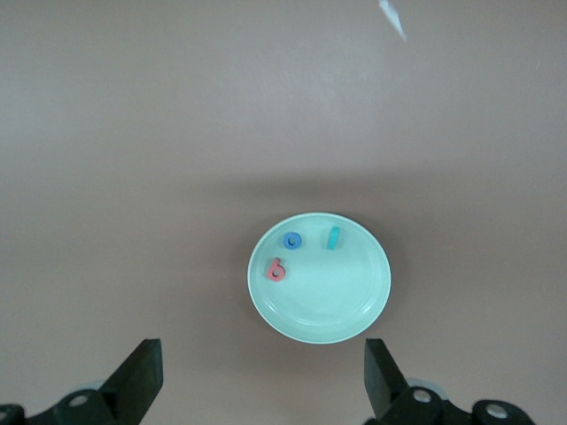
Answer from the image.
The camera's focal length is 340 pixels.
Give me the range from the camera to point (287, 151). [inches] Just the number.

18.1

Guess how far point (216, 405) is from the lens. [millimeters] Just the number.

577

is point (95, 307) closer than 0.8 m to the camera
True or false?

true

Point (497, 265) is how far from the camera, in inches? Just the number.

18.6

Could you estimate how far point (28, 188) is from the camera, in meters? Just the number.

0.506

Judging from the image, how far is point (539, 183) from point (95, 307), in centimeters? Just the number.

67.3

